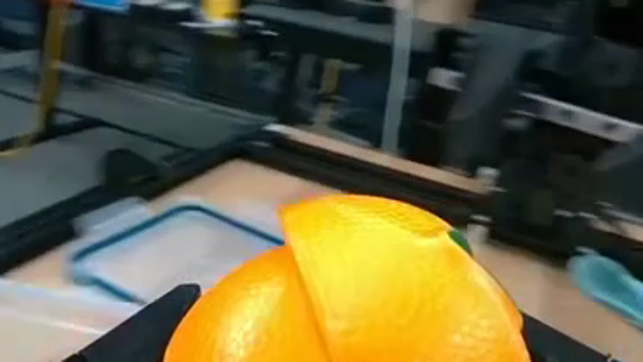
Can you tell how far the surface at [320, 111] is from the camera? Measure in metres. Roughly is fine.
2.60
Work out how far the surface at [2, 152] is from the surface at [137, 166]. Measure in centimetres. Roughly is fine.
247
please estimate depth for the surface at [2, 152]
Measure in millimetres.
2660
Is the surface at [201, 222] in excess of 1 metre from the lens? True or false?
false
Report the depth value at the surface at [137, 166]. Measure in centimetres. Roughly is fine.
60
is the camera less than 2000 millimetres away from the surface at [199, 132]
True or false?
false
